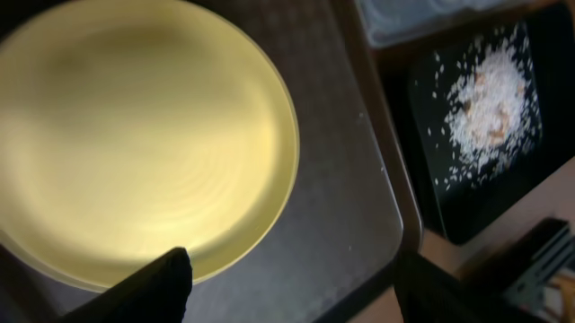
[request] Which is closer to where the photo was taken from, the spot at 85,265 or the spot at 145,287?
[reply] The spot at 145,287.
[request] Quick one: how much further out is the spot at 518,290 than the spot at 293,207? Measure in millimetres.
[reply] 115 millimeters.
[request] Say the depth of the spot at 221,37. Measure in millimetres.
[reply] 211 millimeters.
